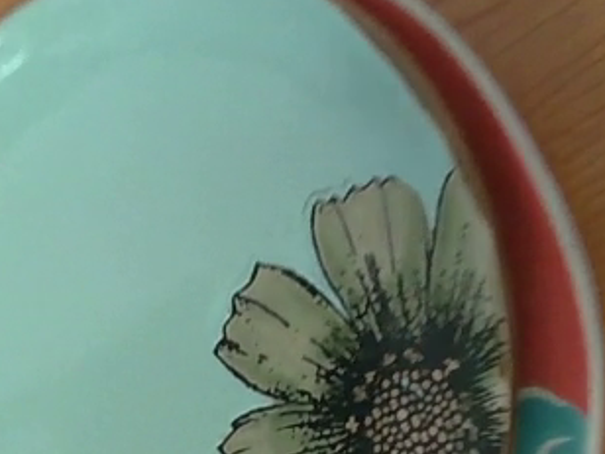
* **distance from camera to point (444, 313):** 15 centimetres
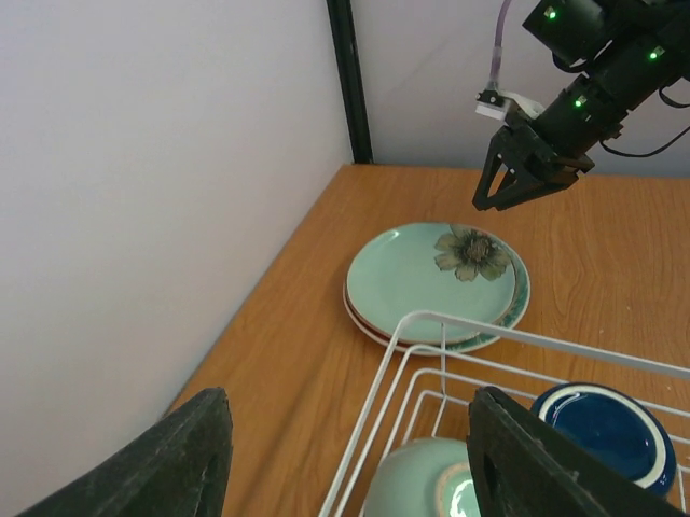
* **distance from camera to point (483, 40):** 64 centimetres
